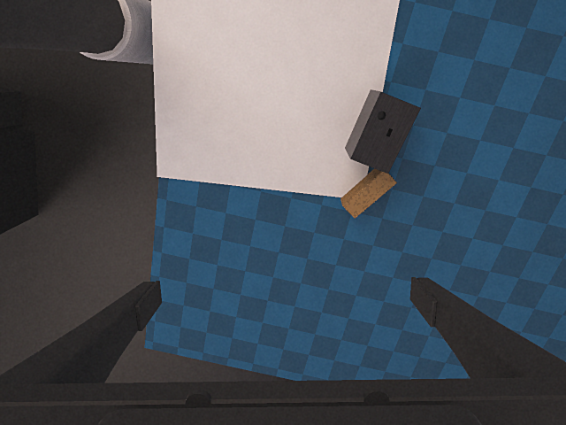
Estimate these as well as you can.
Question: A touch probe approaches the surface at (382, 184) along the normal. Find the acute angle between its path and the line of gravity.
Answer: 0°

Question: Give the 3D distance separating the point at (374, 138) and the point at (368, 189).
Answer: 81 millimeters

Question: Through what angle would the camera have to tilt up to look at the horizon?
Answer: 69°

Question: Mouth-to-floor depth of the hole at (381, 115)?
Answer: 12 millimeters

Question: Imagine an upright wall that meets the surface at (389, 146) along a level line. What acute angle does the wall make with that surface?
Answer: 90°

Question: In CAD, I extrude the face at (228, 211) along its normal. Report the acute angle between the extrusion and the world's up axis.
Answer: 0°

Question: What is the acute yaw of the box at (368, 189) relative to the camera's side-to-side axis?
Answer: 45°

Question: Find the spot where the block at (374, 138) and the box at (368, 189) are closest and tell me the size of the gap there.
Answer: 5 millimeters

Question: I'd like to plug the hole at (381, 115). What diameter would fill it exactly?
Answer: 9 millimeters

